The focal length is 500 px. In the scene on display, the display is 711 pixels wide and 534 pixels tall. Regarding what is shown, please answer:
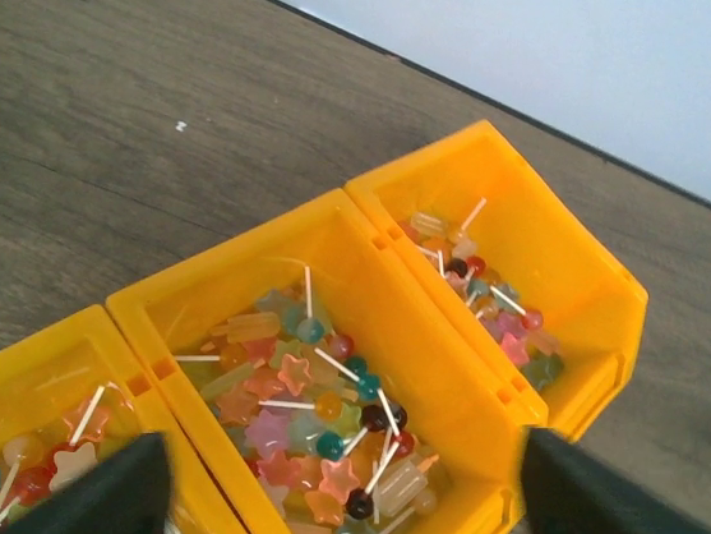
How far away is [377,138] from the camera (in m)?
0.383

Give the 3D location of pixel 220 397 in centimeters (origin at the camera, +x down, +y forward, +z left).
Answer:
(6.4, 24.1, 6.6)

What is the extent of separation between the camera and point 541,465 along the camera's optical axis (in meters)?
0.082

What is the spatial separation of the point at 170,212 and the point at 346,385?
14.4 cm

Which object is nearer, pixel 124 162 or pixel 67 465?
pixel 67 465

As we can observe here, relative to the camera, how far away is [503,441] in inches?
8.74

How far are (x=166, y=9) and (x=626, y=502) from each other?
16.69 inches

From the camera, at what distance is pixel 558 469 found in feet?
0.246

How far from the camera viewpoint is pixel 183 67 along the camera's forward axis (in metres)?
0.352

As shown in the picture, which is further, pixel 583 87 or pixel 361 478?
pixel 583 87

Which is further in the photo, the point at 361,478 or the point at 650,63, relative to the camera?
the point at 650,63

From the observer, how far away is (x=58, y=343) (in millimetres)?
169

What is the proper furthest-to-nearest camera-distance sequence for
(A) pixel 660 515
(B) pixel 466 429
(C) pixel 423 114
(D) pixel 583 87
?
(D) pixel 583 87, (C) pixel 423 114, (B) pixel 466 429, (A) pixel 660 515

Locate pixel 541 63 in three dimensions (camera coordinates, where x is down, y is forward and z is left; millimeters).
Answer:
(-181, 449, -165)

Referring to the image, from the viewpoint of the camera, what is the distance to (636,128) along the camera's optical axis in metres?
0.482

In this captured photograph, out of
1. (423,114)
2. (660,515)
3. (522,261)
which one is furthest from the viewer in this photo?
(423,114)

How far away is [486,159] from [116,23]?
275 mm

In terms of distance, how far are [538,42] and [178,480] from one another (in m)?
0.436

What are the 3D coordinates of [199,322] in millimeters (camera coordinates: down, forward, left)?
(28, 247, 78)

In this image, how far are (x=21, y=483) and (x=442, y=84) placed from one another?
1.343ft

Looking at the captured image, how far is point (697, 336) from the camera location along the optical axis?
1.309 feet

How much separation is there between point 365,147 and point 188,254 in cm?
15.9

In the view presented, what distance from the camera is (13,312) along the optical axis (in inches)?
9.42
